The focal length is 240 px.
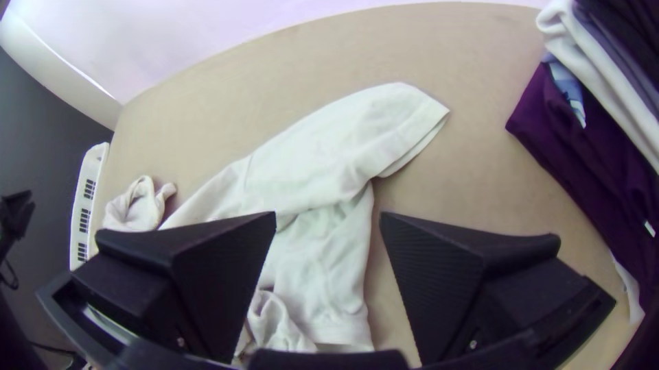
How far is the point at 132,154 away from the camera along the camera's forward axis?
1.175 ft

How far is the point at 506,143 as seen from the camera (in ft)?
0.525

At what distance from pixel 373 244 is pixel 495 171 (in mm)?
115

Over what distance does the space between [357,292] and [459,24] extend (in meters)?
0.299

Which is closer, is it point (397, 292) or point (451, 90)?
point (397, 292)

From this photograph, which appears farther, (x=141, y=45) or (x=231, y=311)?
(x=141, y=45)

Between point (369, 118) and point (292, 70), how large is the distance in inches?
5.15

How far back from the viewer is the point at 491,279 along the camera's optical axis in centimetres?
4.0

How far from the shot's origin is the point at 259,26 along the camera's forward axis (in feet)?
1.395

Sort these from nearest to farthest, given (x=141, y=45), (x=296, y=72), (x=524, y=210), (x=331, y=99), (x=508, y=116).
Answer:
1. (x=524, y=210)
2. (x=508, y=116)
3. (x=331, y=99)
4. (x=296, y=72)
5. (x=141, y=45)

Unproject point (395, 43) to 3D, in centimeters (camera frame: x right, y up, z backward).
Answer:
(7.3, 12.8, -23.6)

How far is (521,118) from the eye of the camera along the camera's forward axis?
0.143 meters

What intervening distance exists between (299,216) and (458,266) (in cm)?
13.0

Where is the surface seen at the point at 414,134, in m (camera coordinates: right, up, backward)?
(0.072, 0.019, -0.192)

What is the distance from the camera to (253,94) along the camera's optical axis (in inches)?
10.85

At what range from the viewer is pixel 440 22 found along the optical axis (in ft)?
0.748

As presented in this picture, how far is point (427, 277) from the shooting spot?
0.064 m

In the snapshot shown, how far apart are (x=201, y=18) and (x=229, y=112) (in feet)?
1.015

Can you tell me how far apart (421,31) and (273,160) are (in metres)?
0.218

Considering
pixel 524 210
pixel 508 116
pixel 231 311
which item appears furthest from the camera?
pixel 508 116

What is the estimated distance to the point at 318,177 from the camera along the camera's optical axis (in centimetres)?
16.9

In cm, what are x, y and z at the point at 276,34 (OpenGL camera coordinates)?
(-8.1, 18.5, -31.5)

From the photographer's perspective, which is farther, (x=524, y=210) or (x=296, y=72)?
(x=296, y=72)
